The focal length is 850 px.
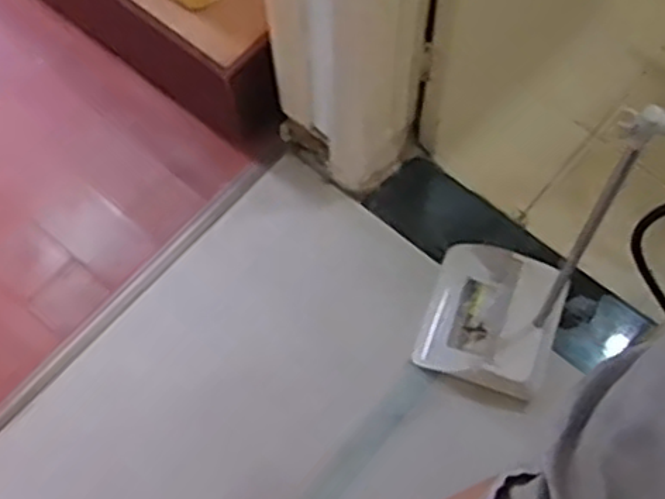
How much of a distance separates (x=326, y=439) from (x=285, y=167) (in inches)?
21.74

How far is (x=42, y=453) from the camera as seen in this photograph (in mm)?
1615

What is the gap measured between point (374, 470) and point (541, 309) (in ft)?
1.50

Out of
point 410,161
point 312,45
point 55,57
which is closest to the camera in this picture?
point 312,45

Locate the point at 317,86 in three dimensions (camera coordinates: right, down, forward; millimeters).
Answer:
(-26, -290, 1523)

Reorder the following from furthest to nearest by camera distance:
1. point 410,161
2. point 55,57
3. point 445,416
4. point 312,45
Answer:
point 55,57 → point 410,161 → point 445,416 → point 312,45

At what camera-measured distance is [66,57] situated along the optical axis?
2.01m

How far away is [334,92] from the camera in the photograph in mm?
1533

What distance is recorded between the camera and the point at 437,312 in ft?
5.43

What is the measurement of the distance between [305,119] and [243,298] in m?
0.36

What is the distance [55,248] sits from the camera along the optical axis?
1.71 meters

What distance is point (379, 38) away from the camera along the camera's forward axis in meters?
1.40

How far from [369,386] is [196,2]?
2.632 ft

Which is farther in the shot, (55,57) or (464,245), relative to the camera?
(55,57)

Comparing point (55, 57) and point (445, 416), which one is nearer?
point (445, 416)

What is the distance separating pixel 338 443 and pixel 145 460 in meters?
0.37

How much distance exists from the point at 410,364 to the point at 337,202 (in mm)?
358

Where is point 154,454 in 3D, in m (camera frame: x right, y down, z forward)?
(-0.344, 0.396, 1.668)

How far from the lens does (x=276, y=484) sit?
1.69 m

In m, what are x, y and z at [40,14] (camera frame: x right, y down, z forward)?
(-0.692, -0.556, 2.058)

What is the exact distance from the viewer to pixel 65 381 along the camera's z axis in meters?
1.64

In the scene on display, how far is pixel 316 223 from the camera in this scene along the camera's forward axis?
66.89 inches
